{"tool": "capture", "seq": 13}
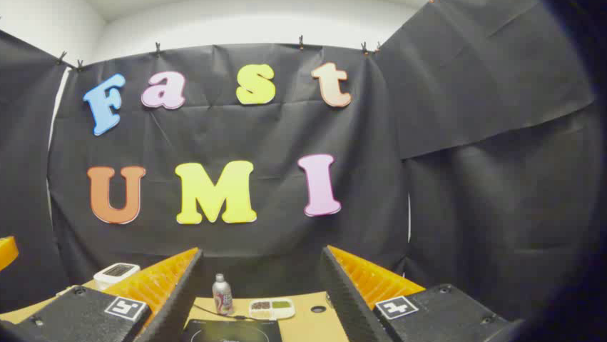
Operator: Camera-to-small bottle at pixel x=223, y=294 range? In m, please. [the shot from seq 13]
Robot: Somewhere near 0.648 metres.
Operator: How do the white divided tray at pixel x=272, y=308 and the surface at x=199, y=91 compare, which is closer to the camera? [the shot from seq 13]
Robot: The white divided tray at pixel x=272, y=308 is nearer the lens.
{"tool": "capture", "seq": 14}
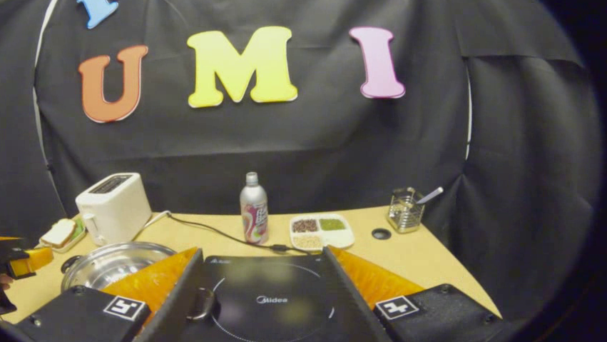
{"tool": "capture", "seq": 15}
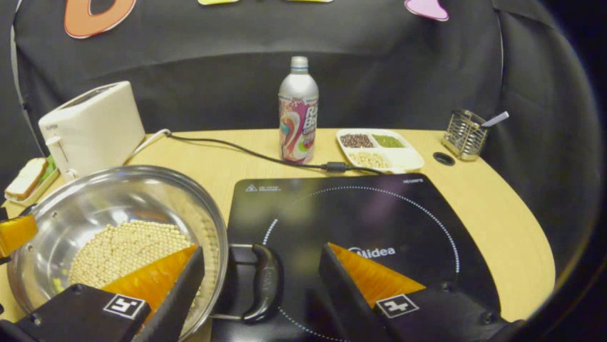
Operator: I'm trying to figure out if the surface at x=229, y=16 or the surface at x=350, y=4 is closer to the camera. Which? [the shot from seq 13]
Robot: Going with the surface at x=229, y=16.
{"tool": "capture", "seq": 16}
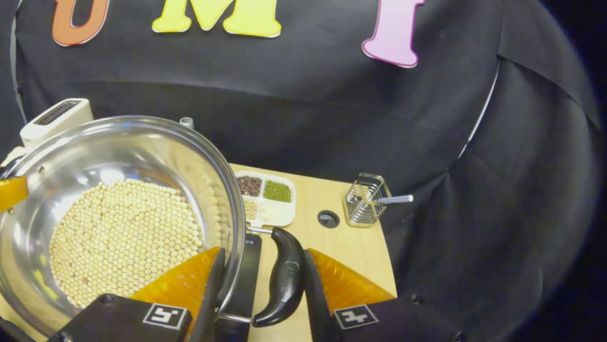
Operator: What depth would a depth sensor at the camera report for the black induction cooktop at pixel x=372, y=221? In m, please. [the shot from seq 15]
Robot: It's about 0.238 metres away.
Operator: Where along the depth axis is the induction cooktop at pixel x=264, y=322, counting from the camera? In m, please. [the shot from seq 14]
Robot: Somewhere near 0.267 metres.
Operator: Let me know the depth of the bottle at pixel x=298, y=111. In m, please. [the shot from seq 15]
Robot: Its depth is about 0.352 metres.
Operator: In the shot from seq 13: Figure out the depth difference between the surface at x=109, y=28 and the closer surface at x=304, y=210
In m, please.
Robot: Close to 0.694 metres.
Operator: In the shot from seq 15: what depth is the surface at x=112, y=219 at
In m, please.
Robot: I'd estimate 0.212 metres.
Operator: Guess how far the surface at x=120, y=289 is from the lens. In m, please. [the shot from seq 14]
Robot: It's roughly 0.070 metres from the lens.
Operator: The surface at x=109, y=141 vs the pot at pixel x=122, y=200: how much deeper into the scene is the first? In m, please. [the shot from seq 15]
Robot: Around 0.079 metres, I think.
